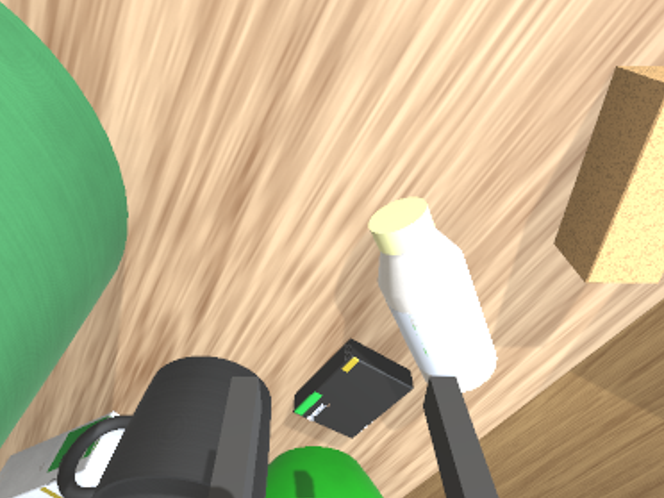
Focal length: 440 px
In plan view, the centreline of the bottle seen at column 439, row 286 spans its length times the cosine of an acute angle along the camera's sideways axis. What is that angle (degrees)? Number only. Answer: 65
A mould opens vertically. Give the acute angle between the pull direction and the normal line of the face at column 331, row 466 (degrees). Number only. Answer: 62
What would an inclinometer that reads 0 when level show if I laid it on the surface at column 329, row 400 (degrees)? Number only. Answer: 0
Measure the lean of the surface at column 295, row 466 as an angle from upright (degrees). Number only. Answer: 28
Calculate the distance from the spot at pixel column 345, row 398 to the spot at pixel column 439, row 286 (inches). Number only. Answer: 4.9
